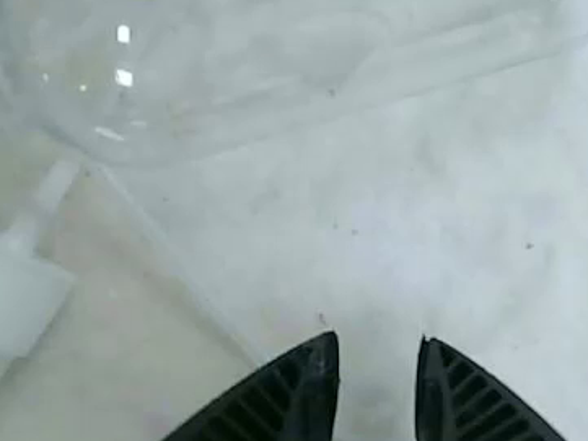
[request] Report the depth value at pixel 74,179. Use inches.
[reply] 6.1in.
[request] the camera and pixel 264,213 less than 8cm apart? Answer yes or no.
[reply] No.
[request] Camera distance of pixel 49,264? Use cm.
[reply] 14.9cm.
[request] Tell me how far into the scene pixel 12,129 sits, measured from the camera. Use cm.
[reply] 15.7cm.
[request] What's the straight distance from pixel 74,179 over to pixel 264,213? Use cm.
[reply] 3.9cm.
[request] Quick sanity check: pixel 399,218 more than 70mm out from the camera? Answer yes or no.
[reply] Yes.
